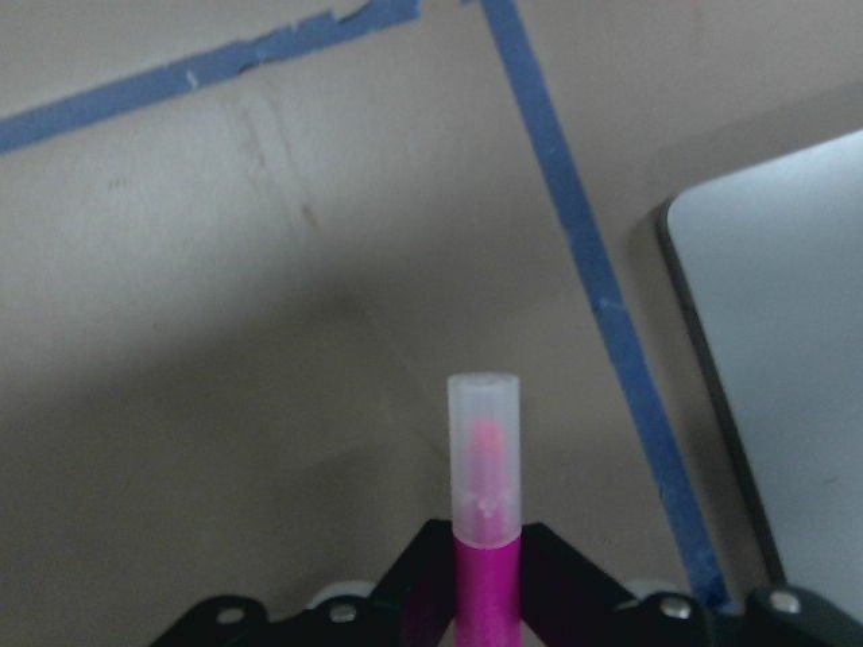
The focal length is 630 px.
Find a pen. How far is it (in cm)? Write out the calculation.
Position in the image: (483, 398)
Edges: (453, 510), (519, 509)
Size in the image = √((519 − 453)² + (510 − 509)²) = 66 px
Physical size ≈ 1.4 cm
Distance = focal length × physical size / size in the image = 630 × 1.4 / 66 = 13.4 cm
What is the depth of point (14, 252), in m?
0.178
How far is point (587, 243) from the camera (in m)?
0.183
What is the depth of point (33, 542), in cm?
18.1
